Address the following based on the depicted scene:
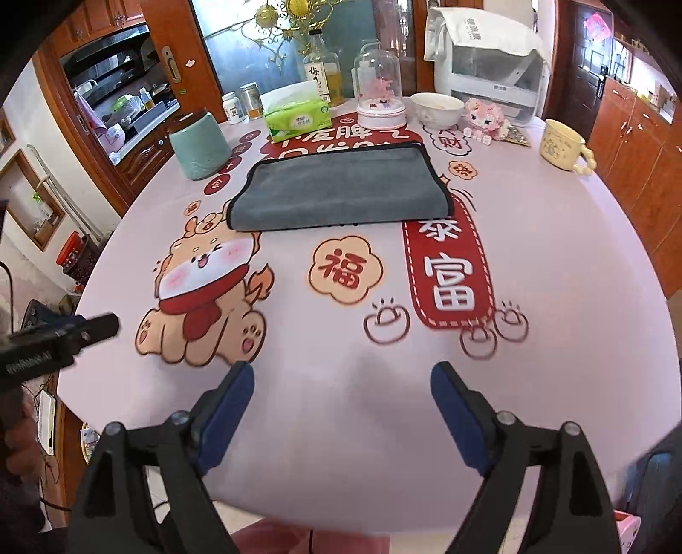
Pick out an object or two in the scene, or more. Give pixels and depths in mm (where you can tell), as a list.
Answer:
- green canister (200, 147): 395 mm
- yellow mug (562, 145)
- tissue pack (297, 119): 445 mm
- worktop (554, 264): 252 mm
- towel (341, 187): 340 mm

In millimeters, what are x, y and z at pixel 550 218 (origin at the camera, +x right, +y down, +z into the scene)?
(316, -113, 290)

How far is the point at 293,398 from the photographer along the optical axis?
222mm

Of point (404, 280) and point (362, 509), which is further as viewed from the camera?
point (404, 280)

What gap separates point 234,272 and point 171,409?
18.4cm

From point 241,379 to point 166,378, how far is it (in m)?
0.231

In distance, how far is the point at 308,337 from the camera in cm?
25.1

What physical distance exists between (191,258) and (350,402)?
0.296 m

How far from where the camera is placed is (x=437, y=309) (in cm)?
24.8

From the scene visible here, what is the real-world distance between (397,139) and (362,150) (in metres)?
0.091

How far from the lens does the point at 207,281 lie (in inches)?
12.05

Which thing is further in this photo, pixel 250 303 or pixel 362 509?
pixel 250 303

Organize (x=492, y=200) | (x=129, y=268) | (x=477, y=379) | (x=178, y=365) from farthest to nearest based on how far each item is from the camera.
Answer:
(x=129, y=268) > (x=492, y=200) > (x=178, y=365) > (x=477, y=379)

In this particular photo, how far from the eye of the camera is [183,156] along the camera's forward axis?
398 millimetres

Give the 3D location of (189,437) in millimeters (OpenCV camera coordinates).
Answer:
(-49, 47, 64)

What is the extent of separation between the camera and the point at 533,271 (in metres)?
0.253

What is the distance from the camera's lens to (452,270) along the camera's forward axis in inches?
10.55

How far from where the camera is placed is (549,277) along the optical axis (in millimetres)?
245
